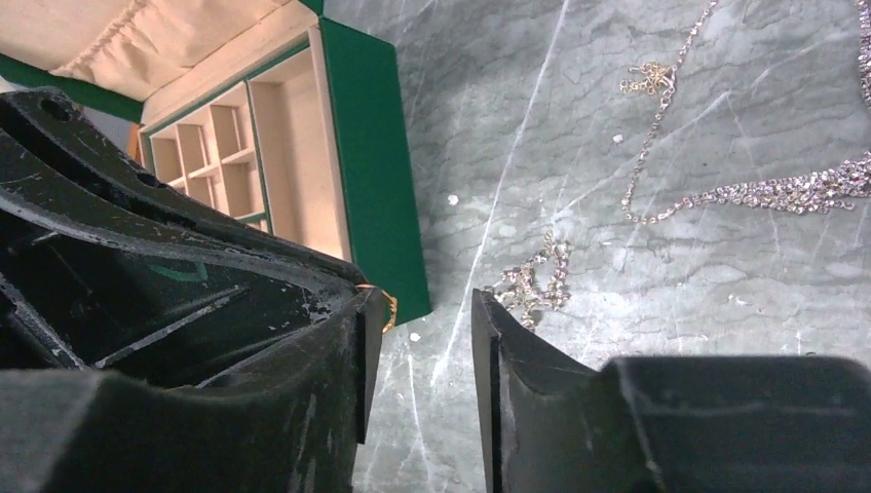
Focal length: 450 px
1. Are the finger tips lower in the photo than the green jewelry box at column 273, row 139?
yep
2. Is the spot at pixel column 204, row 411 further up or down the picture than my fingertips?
down
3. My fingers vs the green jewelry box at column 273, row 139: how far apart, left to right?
10.3 centimeters to the left
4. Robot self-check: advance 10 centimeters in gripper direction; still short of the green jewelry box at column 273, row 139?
yep
